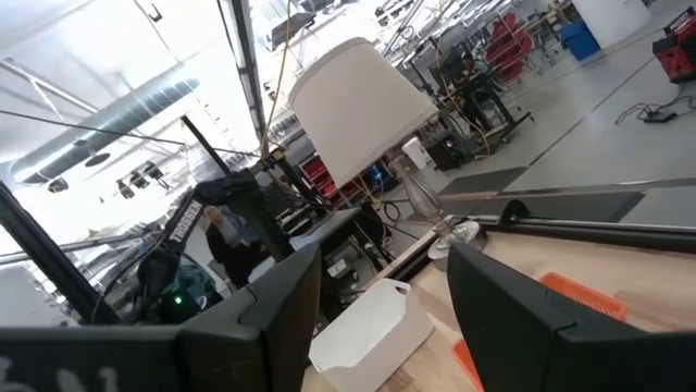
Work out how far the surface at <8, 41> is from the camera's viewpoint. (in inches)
Maybe 89.1 in.
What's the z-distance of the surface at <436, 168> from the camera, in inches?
Maybe 196.6 in.
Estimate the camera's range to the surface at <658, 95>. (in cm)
Approximately 277.7 cm.
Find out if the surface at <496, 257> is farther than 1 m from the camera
no
